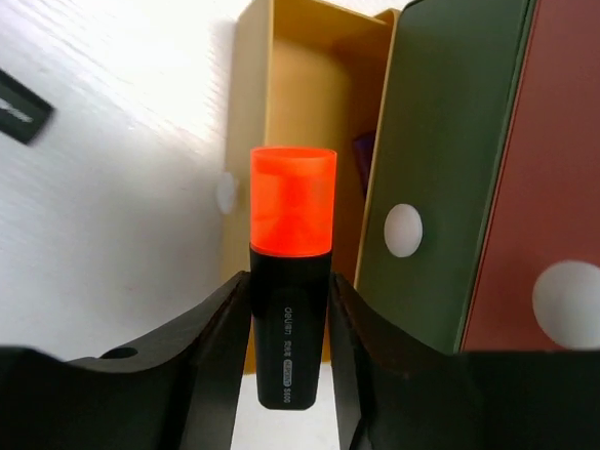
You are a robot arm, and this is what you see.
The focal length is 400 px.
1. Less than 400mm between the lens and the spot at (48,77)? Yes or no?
Yes.
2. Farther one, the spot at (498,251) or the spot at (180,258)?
The spot at (180,258).
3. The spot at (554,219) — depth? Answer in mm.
108mm.
